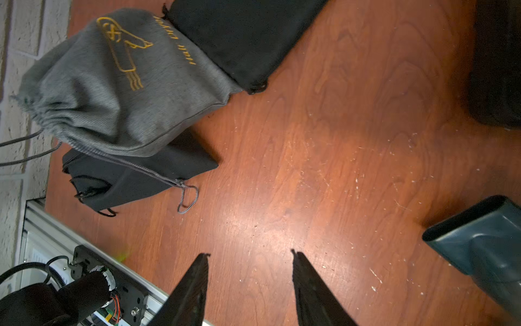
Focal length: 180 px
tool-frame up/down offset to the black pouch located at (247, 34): 12 centimeters up
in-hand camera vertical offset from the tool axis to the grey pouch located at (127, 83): 7 centimeters up
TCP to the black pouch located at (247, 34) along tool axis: 23 centimeters
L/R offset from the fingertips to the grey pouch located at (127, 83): 14 centimeters to the left
